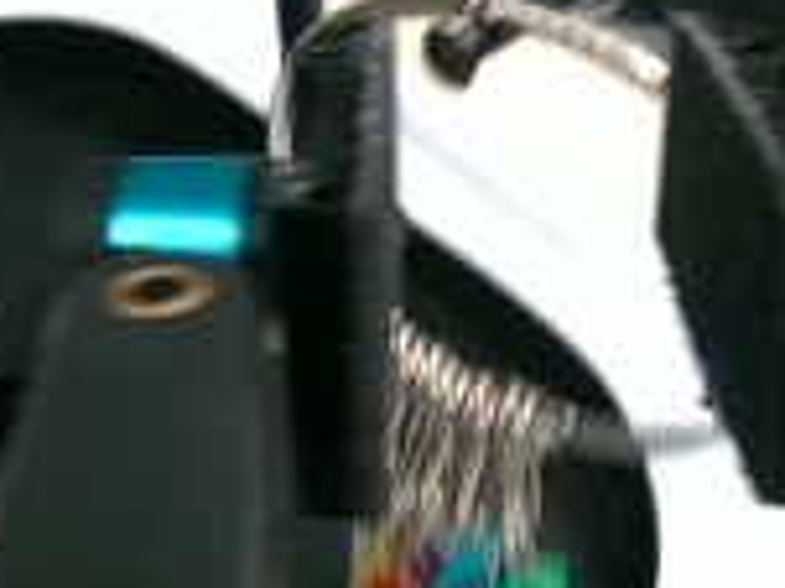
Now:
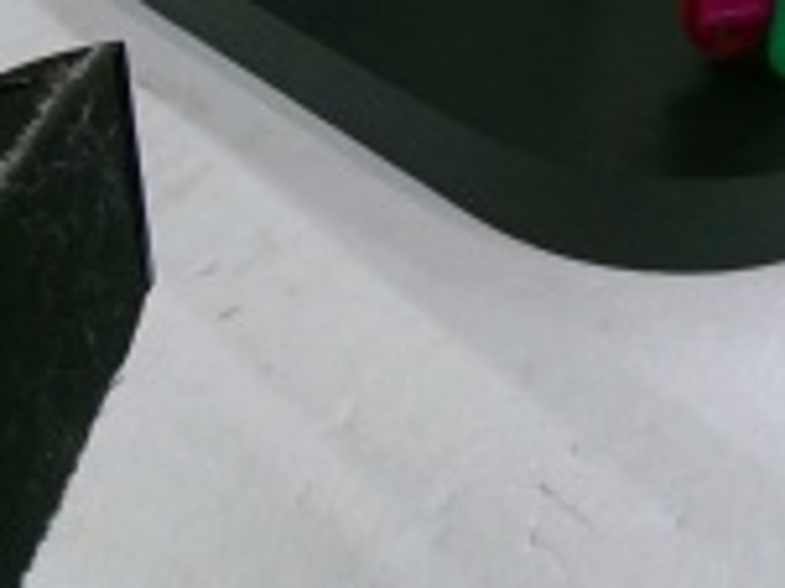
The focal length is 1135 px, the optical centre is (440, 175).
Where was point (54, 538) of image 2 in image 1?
out of view
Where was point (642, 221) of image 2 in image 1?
out of view
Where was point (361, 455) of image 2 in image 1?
out of view
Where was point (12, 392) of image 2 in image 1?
on the gripper
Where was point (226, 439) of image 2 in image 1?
out of view
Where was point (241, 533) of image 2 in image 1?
out of view
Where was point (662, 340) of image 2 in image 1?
out of view
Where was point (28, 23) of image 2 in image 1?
out of view
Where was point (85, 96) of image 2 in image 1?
on the gripper
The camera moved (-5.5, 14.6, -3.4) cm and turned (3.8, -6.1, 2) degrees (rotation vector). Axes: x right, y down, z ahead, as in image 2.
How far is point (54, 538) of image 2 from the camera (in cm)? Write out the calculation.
Match in image 1: out of view, so can't triangulate
Depth ≈ 22.0 cm
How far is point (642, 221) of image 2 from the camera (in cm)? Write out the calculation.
Match in image 1: out of view, so can't triangulate
Depth ≈ 24.7 cm
